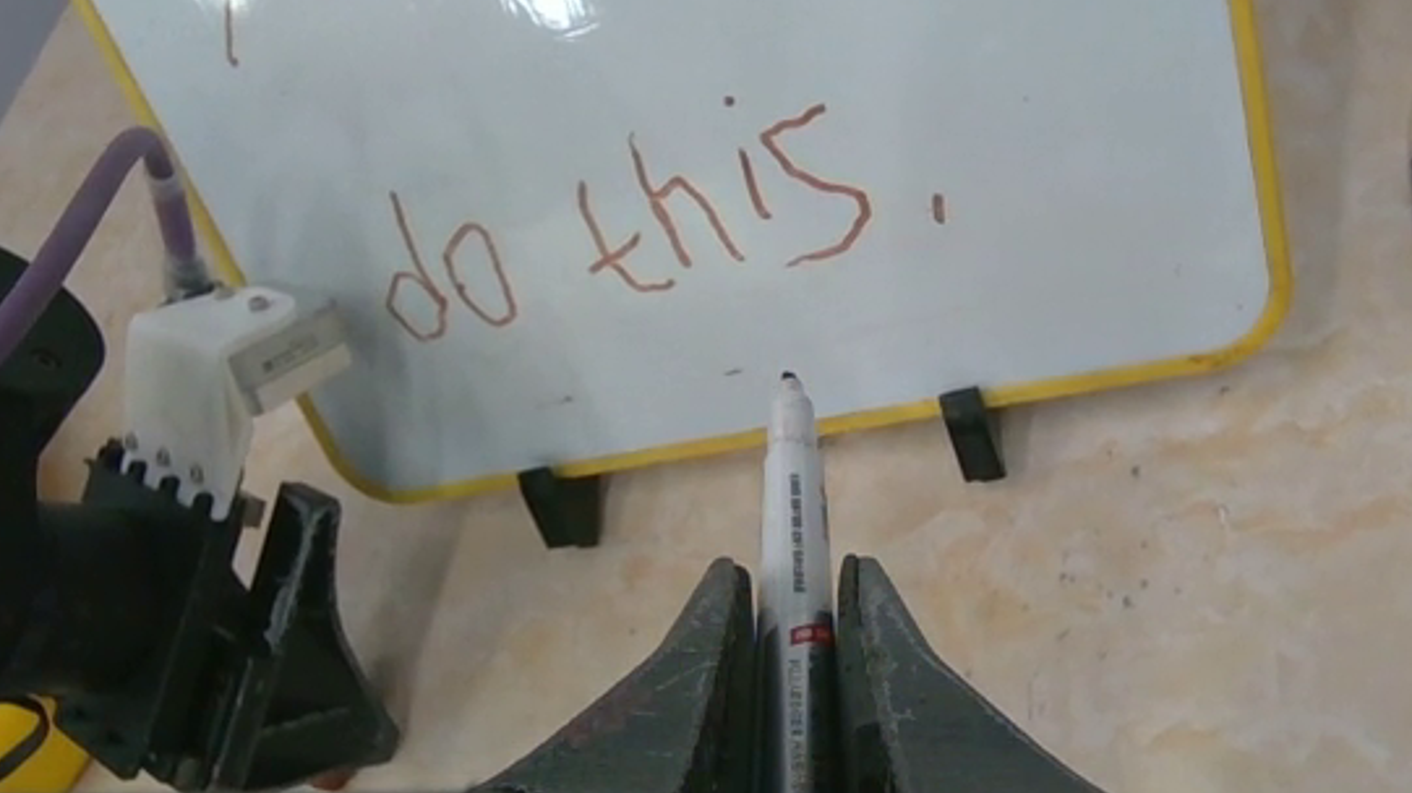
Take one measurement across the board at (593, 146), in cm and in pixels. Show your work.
Physical size ≈ 35.0 cm
Edge pixels: (176, 146), (1272, 146)
Apparent size = 1272 − 176 = 1096 px
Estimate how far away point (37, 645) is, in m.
0.305
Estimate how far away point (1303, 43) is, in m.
0.407
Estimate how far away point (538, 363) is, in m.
0.391
